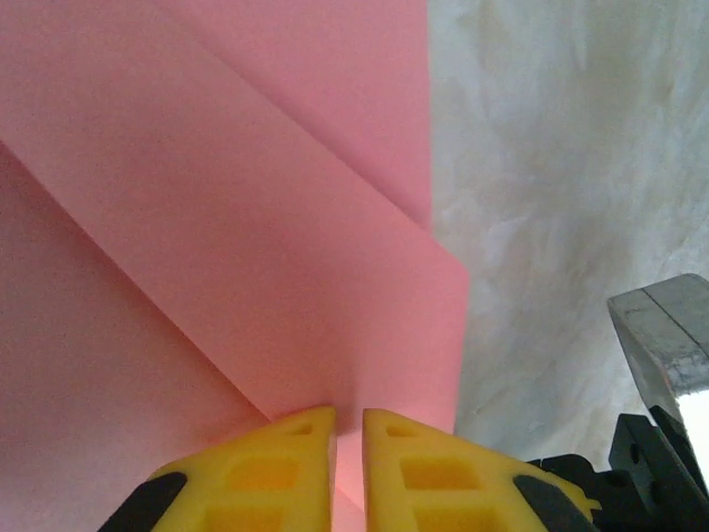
Of the spot at column 361, row 286 and the spot at column 221, row 480, the one sitting further away is the spot at column 361, row 286.
Measured in 3D, the distance from the spot at column 329, row 366 to the spot at column 632, row 302 is 86 millimeters.
The distance separating the spot at column 361, row 286 and the spot at column 147, row 407 is roughly 45 millimeters.
